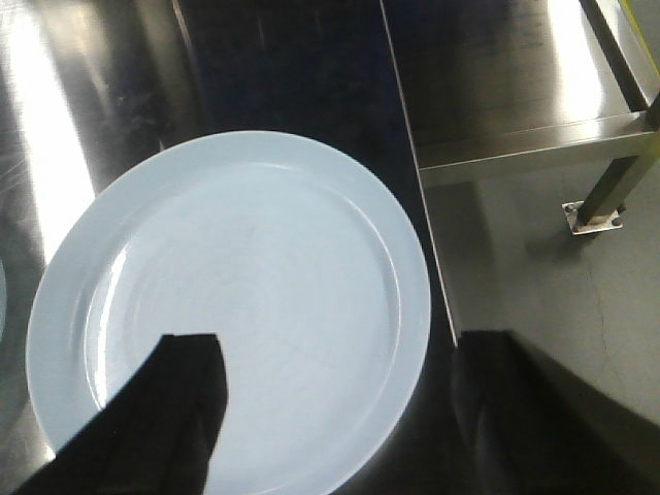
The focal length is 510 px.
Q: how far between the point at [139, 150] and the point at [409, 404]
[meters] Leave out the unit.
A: 0.209
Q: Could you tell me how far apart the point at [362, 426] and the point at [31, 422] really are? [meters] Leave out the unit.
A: 0.155
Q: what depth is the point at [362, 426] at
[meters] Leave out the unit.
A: 0.216
